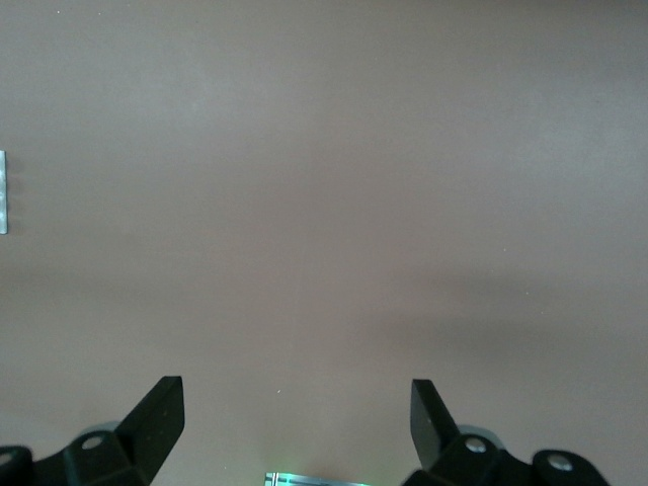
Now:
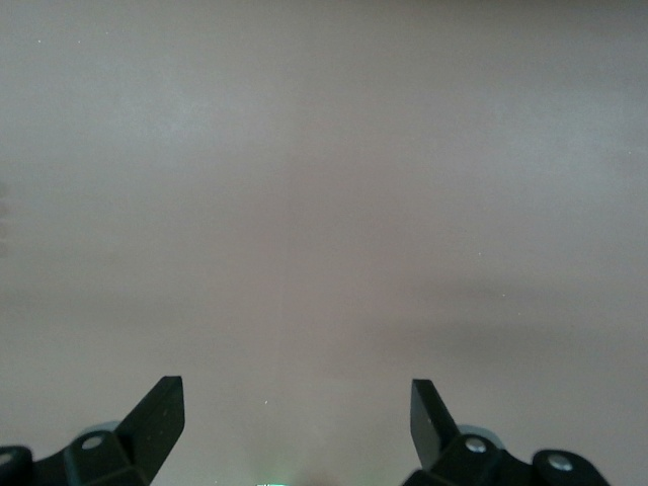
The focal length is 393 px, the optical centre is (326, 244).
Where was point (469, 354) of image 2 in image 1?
[487, 352]
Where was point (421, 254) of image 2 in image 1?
[444, 248]
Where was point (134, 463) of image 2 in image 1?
on the gripper
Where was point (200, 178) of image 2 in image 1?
[220, 161]
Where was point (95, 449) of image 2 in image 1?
on the gripper
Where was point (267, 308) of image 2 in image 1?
[284, 296]
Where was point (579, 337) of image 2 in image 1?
[602, 339]
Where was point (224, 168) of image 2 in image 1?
[245, 151]
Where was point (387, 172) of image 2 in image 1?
[413, 162]
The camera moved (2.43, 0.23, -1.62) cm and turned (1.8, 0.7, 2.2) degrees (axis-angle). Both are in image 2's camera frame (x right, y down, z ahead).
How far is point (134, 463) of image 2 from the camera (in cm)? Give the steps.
Match in image 1: it moves with the camera, so can't triangulate
Depth: about 11.8 cm
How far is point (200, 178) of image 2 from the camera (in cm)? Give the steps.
Match in image 1: (220, 161)
Lens distortion: small
Without the rotation = (220, 161) rotated by (-1.8, -0.7, -2.2) degrees = (213, 178)
Parallax in x = 213 - 200 = 13 px
Pixels from centre = 213 - 326 = -113 px
Depth = (focal length * move right - pixels from centre * move ahead) / parallax = (393 * 2.43 - (-113) * (-1.62)) / 13 = (954.99 - 183.06) / 13 = 771.93 / 13 = 59.4 cm
